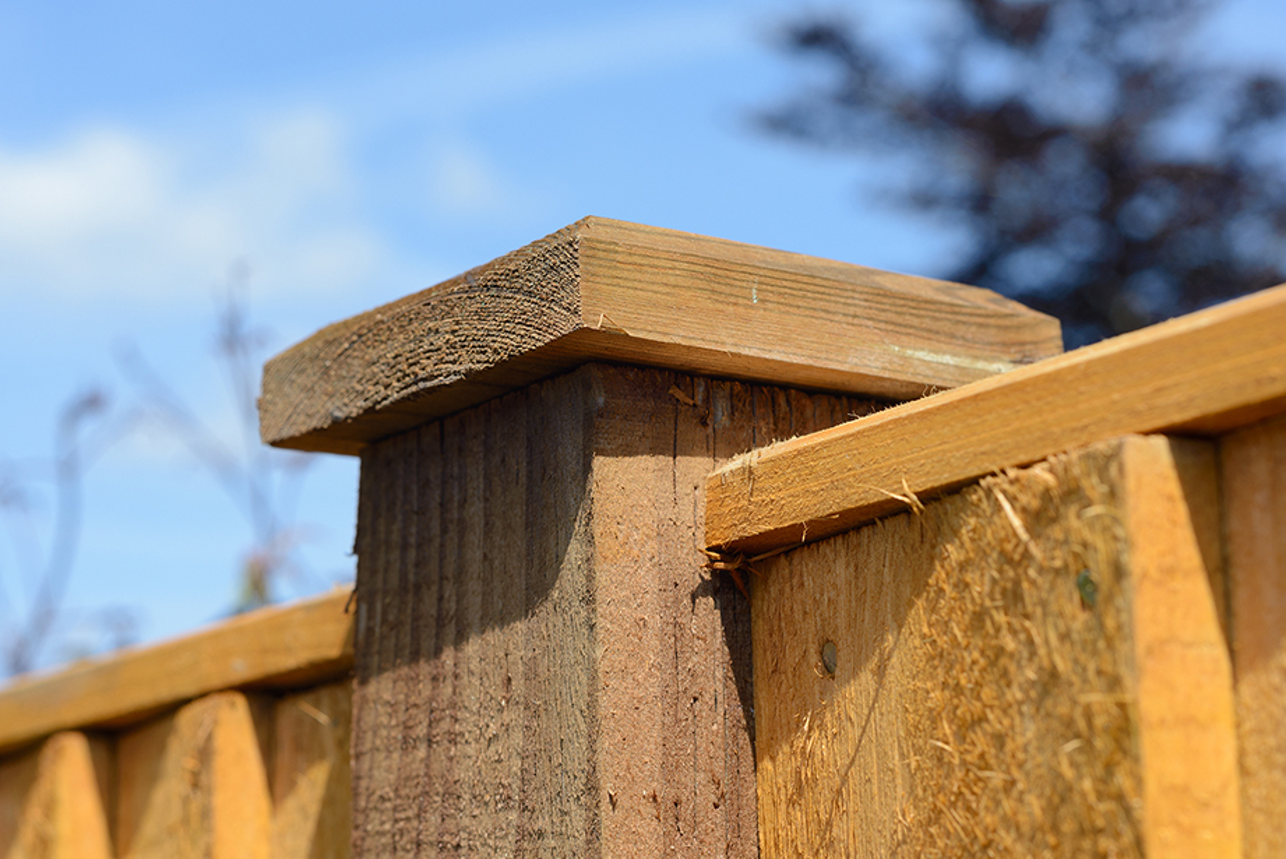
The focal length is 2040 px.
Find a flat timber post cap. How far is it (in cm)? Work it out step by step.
Position in the image: (645, 330)
Edge pixels: (265, 369), (1053, 319)
Apparent size = √((1053 − 265)² + (369 − 319)²) = 790 px
True size ≈ 18.3 cm
Distance from the camera = focal length × true size ÷ apparent size = 2040 × 18.3 ÷ 790 = 47.3 cm
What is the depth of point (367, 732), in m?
0.509
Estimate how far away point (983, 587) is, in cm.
40.0
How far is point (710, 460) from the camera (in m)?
0.469
